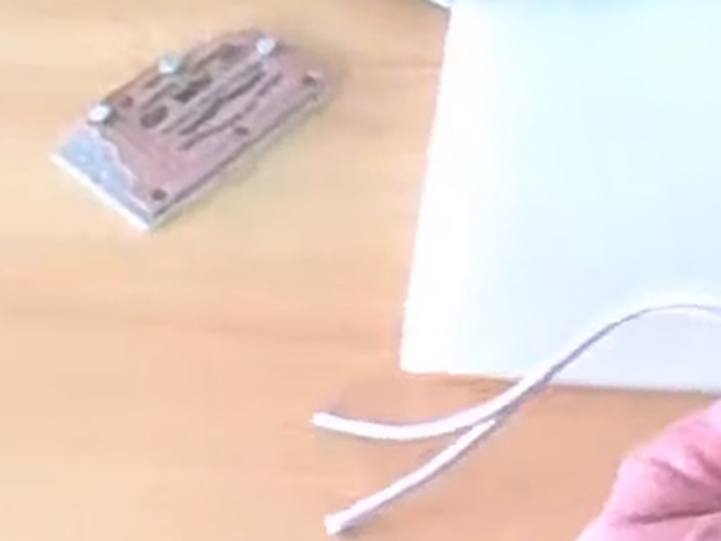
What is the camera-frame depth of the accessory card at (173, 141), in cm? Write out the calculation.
Edges: (93, 191), (288, 43)
Physical size across the line of sight ≈ 8.4 cm
Size in pixels = √((288 − 93)² + (191 − 43)²) = 245 px
Focal length ≈ 1340 px
Depth = focal length × physical size / size in pixels = 1340 × 8.4 / 245 = 45.9 cm
